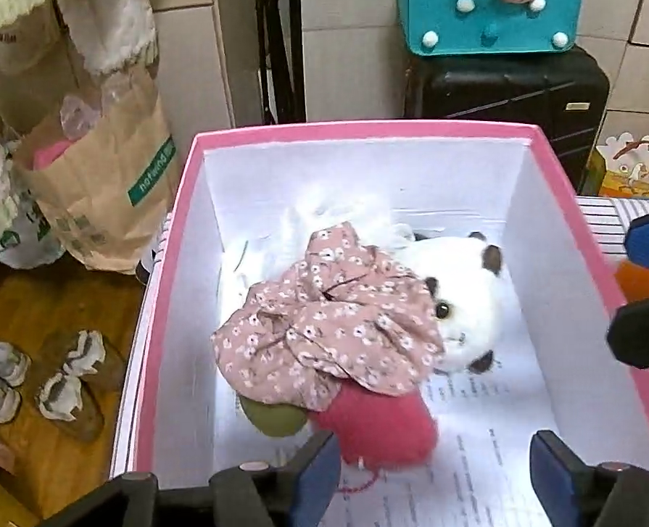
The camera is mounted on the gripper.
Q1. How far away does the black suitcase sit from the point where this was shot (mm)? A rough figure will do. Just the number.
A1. 828

